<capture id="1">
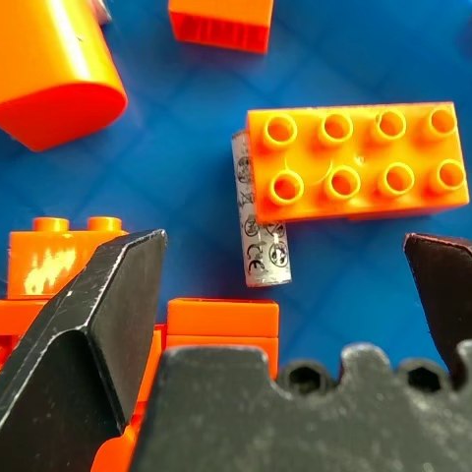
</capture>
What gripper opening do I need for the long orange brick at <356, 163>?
approx. 1.1 inches
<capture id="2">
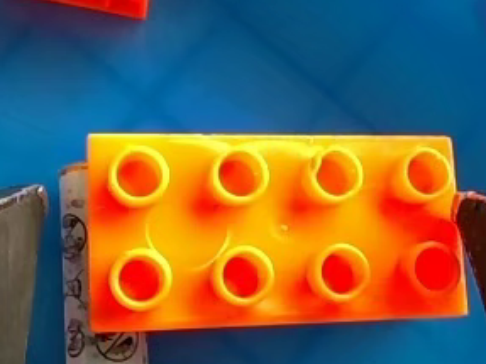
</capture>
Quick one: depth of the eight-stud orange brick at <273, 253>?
approx. 4.0 inches
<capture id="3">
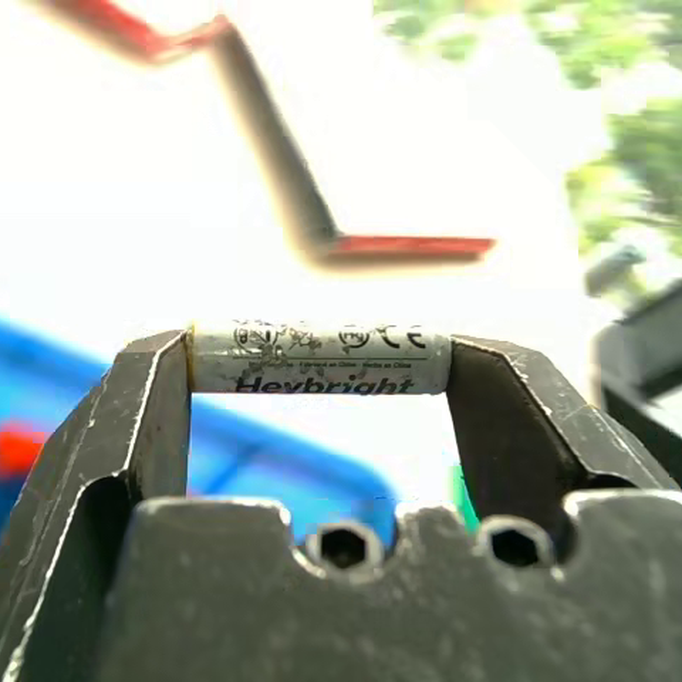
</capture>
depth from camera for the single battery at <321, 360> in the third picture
approx. 4.1 inches
